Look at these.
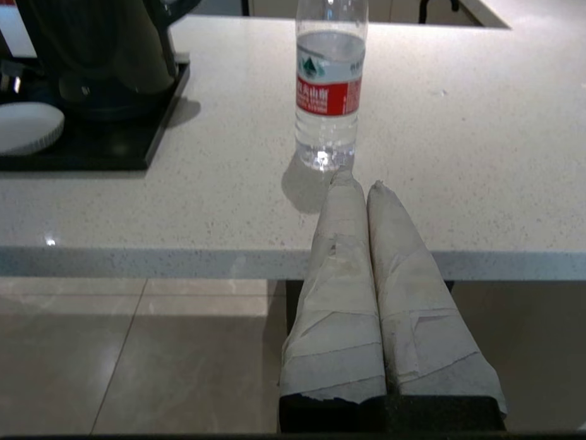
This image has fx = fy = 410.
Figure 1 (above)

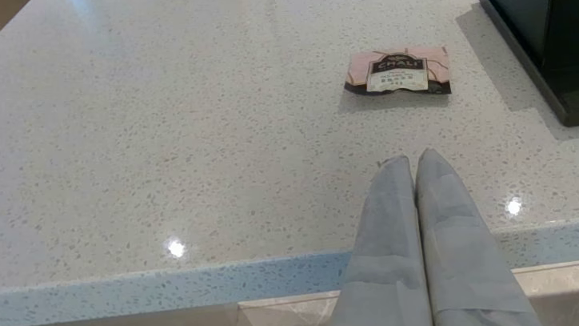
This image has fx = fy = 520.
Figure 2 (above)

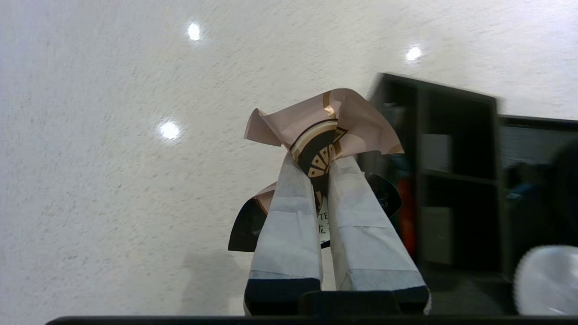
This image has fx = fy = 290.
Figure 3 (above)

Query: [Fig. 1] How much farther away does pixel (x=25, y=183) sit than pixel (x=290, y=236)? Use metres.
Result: approximately 0.064 m
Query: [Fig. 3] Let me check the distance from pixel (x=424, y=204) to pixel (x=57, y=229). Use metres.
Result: approximately 0.389 m
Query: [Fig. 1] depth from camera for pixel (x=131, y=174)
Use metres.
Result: approximately 0.402 m
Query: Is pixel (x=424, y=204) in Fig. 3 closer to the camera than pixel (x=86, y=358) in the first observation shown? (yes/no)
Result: yes
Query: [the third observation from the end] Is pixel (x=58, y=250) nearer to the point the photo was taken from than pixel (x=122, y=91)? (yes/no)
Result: yes
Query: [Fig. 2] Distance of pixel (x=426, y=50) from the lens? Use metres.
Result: approximately 0.476 m
